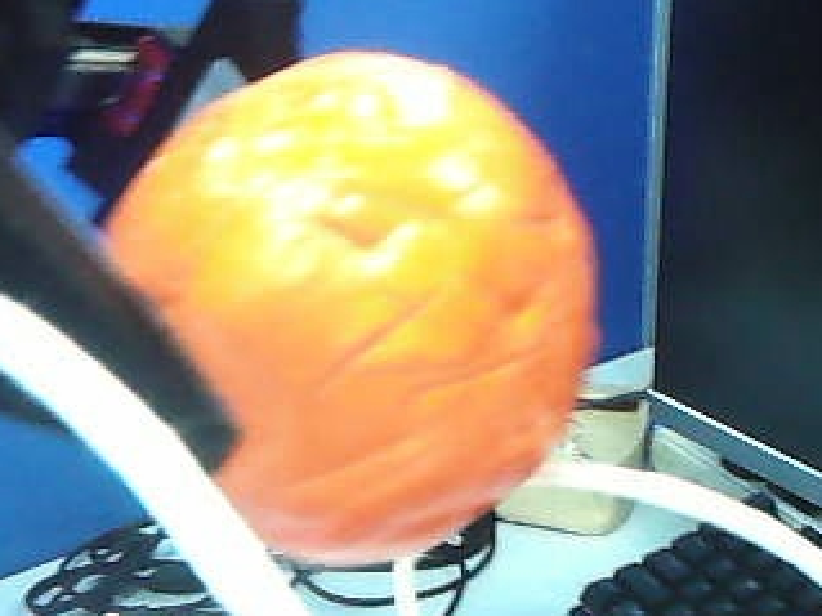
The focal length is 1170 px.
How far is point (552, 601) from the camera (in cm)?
65.4
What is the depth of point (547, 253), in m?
0.166
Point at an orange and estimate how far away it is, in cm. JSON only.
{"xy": [359, 243], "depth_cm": 15.4}
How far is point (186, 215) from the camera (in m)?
0.159
